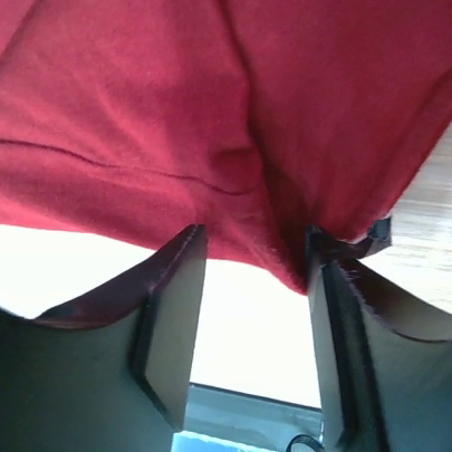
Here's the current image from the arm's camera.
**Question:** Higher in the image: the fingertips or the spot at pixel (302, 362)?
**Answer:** In the image, the fingertips appear higher than the spot at pixel (302, 362).

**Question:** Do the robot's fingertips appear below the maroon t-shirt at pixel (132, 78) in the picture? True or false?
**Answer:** True.

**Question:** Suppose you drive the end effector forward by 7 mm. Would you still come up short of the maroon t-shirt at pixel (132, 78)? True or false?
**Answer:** True.

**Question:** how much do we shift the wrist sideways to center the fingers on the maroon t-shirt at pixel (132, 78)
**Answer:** Close to 33 mm left.

